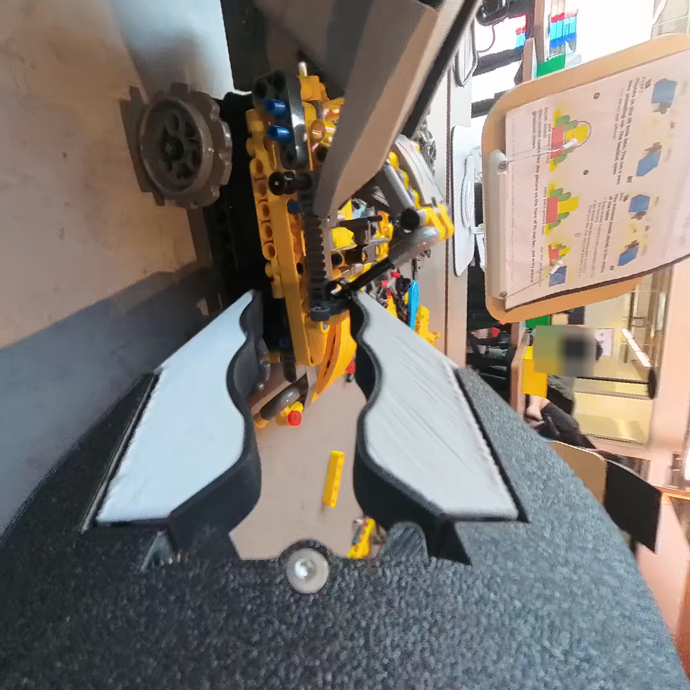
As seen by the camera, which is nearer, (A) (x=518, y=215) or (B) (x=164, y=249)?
(B) (x=164, y=249)

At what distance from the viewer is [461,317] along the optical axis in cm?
69.9

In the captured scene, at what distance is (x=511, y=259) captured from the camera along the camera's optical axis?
22.04 inches

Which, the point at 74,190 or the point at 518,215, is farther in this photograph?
the point at 518,215

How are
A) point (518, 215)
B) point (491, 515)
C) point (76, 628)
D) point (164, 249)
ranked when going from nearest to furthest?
point (76, 628), point (491, 515), point (164, 249), point (518, 215)

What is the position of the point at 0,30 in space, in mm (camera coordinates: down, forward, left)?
(-88, 92, 97)

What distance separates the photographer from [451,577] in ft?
0.18

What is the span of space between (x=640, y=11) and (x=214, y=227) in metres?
6.56

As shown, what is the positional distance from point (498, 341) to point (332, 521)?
3.51 meters

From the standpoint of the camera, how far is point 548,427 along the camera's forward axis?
2.23 m

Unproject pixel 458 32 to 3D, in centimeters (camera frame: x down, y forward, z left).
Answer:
(-11.9, 14.2, -4.3)

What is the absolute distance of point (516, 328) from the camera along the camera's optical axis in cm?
169.2

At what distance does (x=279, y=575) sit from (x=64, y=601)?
0.03 meters

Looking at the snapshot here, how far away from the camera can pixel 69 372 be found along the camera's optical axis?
11.6 centimetres

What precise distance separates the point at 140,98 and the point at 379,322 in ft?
0.40

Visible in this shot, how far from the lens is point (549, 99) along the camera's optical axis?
444mm

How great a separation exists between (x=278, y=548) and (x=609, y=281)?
2.043 feet

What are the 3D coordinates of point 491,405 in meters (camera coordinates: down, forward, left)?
(0.013, 0.089, -0.033)

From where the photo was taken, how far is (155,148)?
127mm

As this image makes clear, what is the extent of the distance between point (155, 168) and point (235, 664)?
146 mm

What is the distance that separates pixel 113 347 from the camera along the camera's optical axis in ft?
0.42

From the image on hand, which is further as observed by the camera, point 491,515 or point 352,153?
point 352,153

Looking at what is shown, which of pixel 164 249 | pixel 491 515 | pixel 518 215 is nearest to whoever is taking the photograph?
pixel 491 515
